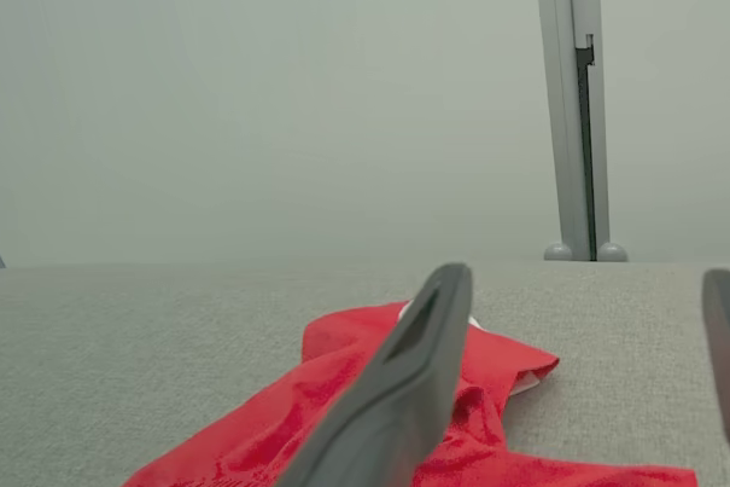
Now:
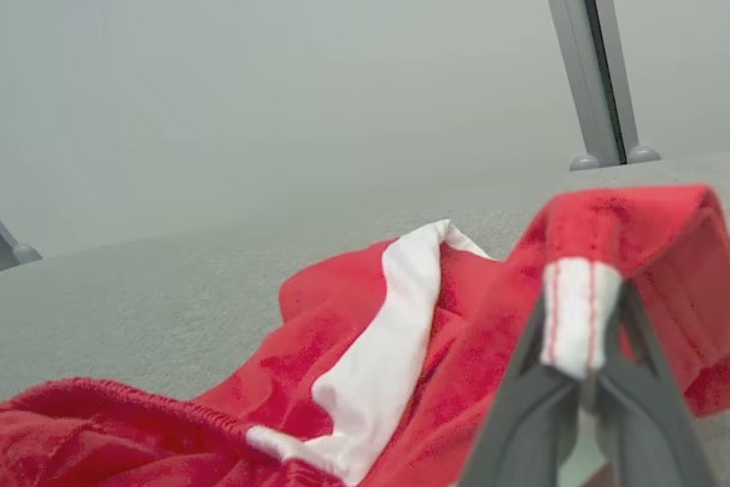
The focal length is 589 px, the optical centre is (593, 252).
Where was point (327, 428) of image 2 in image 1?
hidden
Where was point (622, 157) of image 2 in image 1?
[592, 250]
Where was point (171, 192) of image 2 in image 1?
[156, 218]
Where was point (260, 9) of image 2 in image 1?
[286, 70]
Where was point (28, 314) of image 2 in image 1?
[27, 320]
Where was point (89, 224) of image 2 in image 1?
[62, 235]
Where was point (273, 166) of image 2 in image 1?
[264, 209]
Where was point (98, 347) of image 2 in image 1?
[106, 360]
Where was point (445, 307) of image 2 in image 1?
hidden
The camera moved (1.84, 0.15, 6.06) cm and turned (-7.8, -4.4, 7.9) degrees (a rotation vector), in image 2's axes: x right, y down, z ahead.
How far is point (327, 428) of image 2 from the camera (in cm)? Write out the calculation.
Same point in image 1: hidden, so can't triangulate
Depth ~ 20.1 cm
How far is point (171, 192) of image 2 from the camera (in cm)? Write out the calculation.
Same point in image 1: (156, 218)
Lens distortion: too large to triangulate
Depth ~ 82.4 cm
